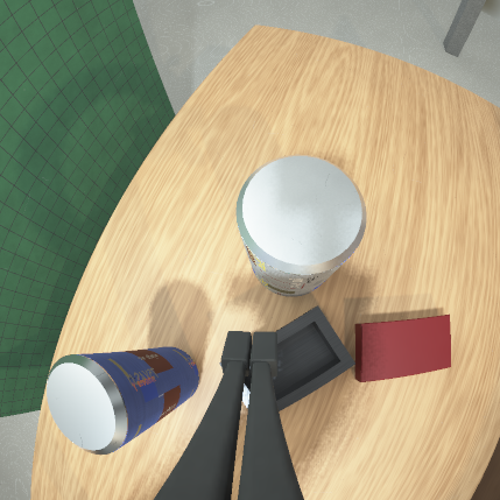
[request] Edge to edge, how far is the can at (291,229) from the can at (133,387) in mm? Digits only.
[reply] 92
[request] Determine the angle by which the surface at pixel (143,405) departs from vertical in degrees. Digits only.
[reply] 0
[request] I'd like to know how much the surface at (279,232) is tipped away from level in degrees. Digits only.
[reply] 0
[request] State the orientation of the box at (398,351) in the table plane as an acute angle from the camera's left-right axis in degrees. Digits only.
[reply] 3
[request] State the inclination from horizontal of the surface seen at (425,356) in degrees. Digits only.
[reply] 0
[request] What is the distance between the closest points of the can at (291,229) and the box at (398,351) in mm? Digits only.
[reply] 48
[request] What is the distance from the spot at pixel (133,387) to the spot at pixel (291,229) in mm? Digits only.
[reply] 116
